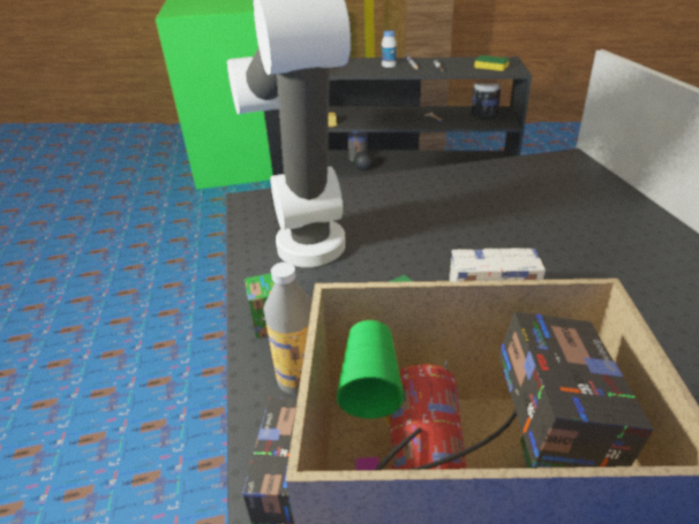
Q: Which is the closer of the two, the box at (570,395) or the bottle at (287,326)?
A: box
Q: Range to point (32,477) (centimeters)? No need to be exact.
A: 149
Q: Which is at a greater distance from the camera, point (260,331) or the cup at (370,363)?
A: point (260,331)
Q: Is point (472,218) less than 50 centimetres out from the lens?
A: No.
